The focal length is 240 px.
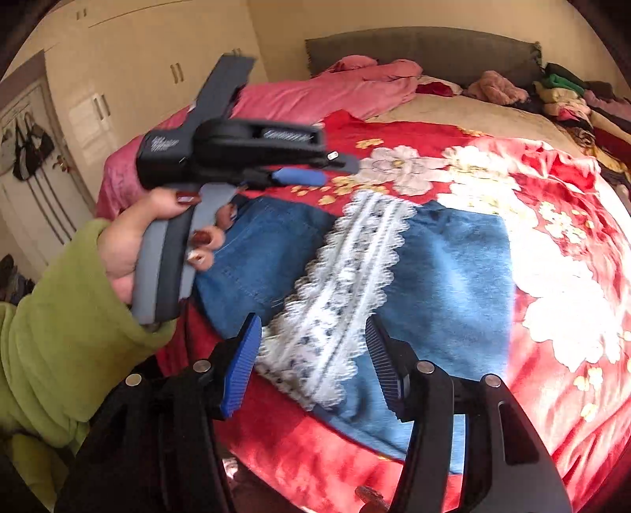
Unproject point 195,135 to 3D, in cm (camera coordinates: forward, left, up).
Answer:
(12.4, 7.4, 7.7)

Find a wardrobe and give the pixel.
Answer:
(130, 79)

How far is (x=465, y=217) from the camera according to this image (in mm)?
209

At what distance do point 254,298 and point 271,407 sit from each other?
0.10 m

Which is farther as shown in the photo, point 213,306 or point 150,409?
point 213,306

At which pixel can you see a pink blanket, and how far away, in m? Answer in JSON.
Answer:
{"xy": [335, 91], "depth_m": 0.689}

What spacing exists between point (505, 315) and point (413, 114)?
89.7cm

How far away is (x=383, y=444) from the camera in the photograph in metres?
0.12

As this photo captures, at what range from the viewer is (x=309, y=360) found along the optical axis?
16.0 cm

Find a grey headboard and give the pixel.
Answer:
(426, 47)

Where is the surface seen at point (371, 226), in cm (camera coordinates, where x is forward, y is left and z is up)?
(22.3, -5.5, 3.1)

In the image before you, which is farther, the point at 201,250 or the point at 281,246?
the point at 281,246

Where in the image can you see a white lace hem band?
[347, 268]

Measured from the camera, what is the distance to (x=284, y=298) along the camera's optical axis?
21.1 cm

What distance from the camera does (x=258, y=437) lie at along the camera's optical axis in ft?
0.48

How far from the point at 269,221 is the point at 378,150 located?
264 millimetres

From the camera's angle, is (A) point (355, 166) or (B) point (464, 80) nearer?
(A) point (355, 166)

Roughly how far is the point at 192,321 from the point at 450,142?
1.721 feet

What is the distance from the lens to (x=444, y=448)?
0.130 feet

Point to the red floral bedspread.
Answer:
(552, 197)

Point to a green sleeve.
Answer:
(59, 336)

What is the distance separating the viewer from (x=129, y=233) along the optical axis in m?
0.13

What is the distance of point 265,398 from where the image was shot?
163mm
